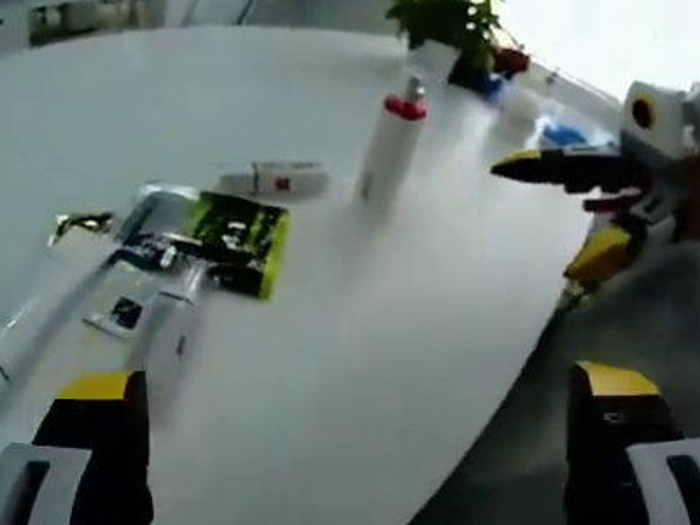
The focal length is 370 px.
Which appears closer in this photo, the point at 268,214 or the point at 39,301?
the point at 39,301

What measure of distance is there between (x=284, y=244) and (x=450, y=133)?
1.623 ft

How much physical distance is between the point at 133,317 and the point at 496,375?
0.29 meters

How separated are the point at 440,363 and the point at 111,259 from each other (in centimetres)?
28.8

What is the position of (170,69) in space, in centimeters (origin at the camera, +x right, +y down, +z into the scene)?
(-36.5, -37.8, 60.8)

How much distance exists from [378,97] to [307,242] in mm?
529

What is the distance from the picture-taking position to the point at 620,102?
63.58 inches

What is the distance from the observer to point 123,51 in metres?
0.64

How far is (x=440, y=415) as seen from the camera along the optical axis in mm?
255

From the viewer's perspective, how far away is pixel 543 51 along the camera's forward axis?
5.874ft

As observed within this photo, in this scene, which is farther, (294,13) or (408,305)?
(294,13)

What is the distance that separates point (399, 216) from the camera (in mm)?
429

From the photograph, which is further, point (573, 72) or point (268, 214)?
point (573, 72)

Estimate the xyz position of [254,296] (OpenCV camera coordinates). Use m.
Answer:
(-0.076, 0.029, 0.292)

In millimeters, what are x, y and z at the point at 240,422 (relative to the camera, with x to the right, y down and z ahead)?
(-69, 105, 216)

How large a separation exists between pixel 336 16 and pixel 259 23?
36.72 inches

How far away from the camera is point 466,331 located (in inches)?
12.68

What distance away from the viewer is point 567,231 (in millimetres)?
519

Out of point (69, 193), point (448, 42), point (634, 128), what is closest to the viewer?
point (634, 128)

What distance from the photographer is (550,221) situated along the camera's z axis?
0.53 metres

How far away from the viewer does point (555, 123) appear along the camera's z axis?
814 millimetres

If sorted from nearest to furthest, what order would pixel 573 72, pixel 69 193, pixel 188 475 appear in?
pixel 188 475, pixel 69 193, pixel 573 72

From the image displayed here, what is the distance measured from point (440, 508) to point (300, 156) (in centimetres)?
42.4
